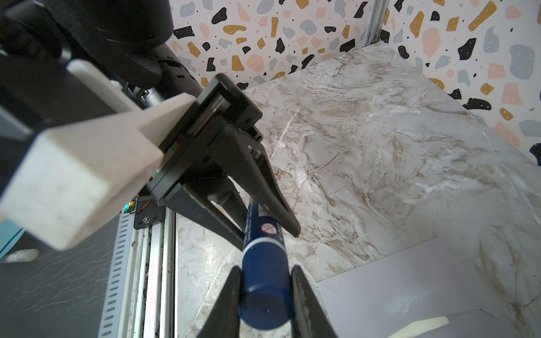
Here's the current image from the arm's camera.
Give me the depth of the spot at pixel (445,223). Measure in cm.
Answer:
33.0 centimetres
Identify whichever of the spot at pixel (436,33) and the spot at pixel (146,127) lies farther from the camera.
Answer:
The spot at pixel (436,33)
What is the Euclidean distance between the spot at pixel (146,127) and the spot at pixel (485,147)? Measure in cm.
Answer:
58.2 centimetres
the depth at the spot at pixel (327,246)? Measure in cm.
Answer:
34.5 centimetres
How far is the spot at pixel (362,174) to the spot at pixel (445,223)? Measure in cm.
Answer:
15.1 centimetres
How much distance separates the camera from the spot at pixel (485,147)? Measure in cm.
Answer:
38.5 centimetres
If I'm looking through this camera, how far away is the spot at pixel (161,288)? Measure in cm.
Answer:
36.6 centimetres
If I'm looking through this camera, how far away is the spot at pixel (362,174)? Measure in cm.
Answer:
40.2 centimetres
